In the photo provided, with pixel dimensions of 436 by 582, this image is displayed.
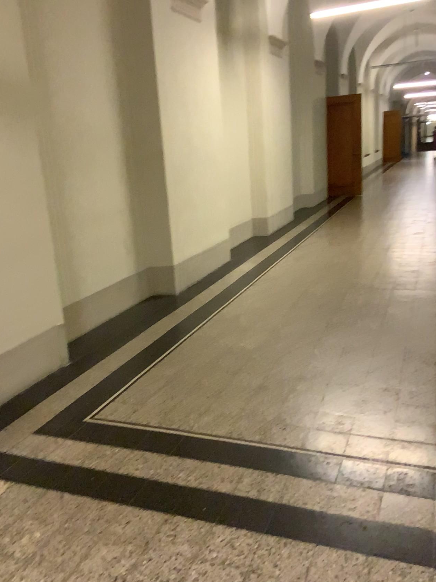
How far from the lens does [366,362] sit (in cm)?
370

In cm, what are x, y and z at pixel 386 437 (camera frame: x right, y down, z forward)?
(84, 73, 277)

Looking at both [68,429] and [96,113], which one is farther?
[96,113]

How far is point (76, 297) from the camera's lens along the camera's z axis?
459 centimetres

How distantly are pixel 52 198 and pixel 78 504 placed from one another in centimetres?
255

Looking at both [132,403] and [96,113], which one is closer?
[132,403]

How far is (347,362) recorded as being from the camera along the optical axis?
3.72 meters

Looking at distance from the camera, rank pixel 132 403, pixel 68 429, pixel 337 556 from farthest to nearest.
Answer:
1. pixel 132 403
2. pixel 68 429
3. pixel 337 556

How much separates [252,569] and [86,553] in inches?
24.8

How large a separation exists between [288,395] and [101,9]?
12.0 ft

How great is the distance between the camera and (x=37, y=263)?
370 cm

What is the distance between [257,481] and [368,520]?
51 centimetres

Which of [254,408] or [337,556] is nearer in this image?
[337,556]

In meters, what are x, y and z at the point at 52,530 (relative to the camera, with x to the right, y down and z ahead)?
(-0.67, 0.97, 2.24)

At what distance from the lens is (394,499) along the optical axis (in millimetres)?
2307

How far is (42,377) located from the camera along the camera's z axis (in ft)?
12.4

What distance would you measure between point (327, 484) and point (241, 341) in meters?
1.87

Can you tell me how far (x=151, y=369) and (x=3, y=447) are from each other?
1147 millimetres

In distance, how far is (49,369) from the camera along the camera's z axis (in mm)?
3874

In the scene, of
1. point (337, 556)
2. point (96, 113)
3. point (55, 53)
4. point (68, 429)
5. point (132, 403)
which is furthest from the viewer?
point (96, 113)

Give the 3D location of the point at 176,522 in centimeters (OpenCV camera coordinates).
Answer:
(-17, 93, 225)

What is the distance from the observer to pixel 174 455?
2741 millimetres

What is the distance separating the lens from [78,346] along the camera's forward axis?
4333mm
